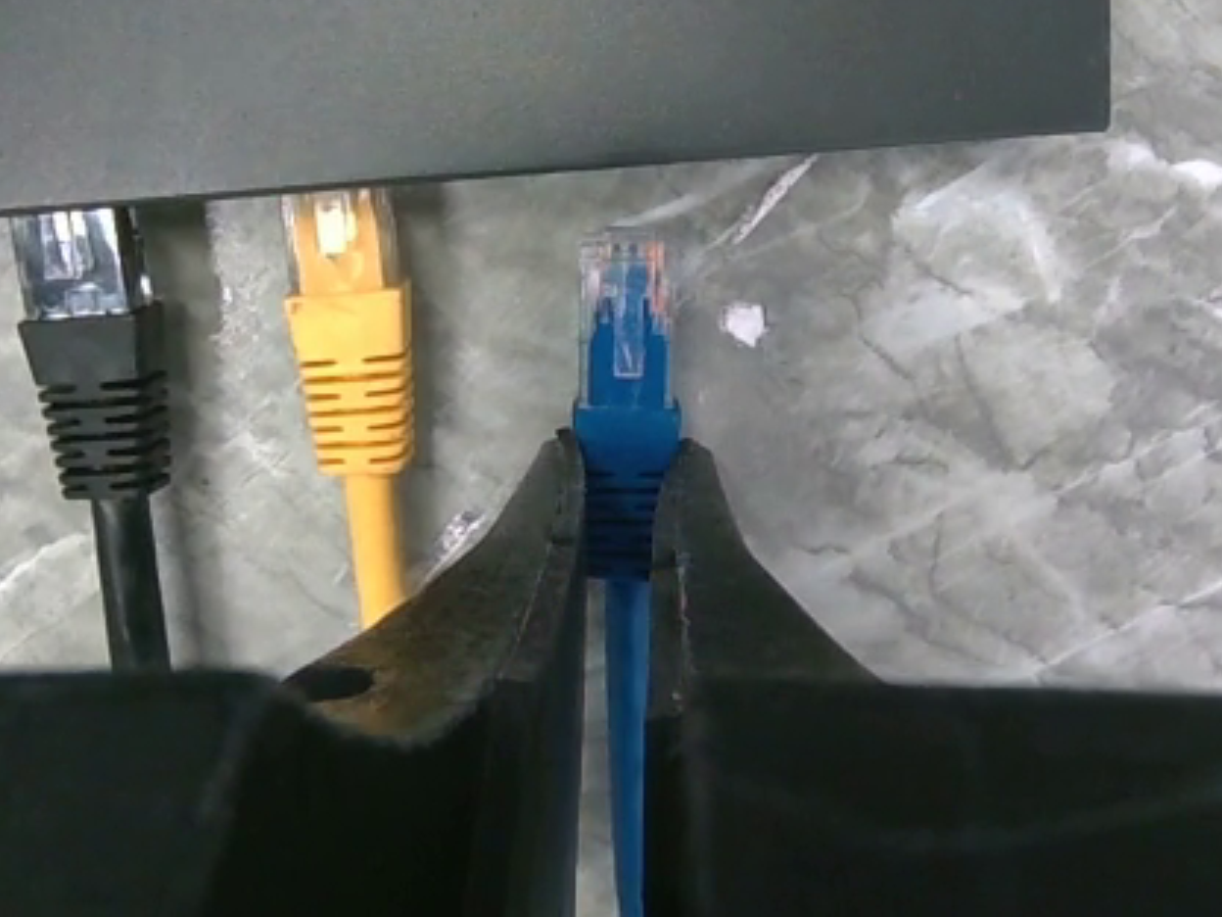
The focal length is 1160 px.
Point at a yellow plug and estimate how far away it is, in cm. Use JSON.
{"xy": [348, 307], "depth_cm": 13.0}
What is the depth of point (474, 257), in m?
0.15
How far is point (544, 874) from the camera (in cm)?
7.5
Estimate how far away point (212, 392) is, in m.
0.15
